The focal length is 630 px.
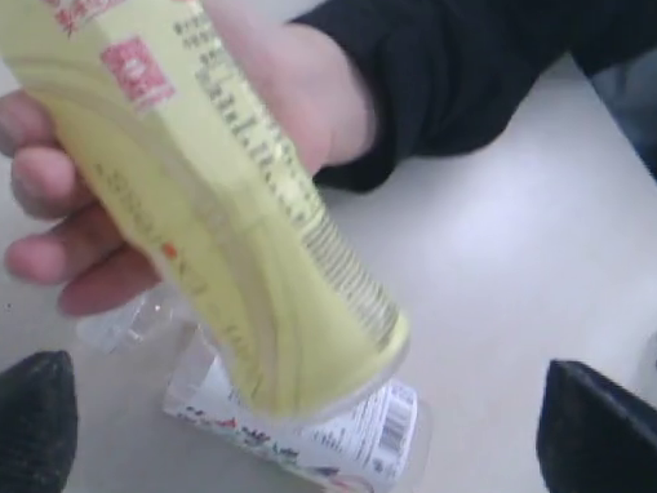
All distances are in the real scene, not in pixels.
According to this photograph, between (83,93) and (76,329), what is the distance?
0.194m

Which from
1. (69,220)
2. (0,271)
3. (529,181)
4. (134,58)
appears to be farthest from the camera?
(529,181)

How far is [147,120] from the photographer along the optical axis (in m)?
0.140

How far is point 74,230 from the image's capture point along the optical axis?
18.6cm

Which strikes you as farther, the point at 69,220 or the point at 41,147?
the point at 69,220

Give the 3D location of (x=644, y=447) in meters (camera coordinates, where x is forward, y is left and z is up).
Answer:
(0.090, -0.043, -0.027)

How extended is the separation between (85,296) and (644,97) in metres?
0.635

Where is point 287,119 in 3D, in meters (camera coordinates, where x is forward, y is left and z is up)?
(0.239, 0.016, 0.048)

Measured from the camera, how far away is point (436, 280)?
0.432m

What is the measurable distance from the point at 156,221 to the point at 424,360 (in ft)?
0.951

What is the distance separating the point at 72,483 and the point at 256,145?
0.219 metres

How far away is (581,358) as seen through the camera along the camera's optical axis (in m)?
0.481

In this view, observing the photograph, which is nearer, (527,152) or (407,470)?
(407,470)

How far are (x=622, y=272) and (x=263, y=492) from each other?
1.167 ft

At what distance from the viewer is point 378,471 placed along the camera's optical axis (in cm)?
30.3

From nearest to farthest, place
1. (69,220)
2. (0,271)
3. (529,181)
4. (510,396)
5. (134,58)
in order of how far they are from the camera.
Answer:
(134,58)
(69,220)
(0,271)
(510,396)
(529,181)

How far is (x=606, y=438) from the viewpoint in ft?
0.326

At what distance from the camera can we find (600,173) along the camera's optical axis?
0.557 m

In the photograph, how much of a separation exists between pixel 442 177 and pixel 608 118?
0.222 m

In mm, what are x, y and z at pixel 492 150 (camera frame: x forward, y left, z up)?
(496, -127, 75)

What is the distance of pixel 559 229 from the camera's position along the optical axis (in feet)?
1.671

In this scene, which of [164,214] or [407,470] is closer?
[164,214]

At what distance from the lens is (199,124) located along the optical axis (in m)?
0.141
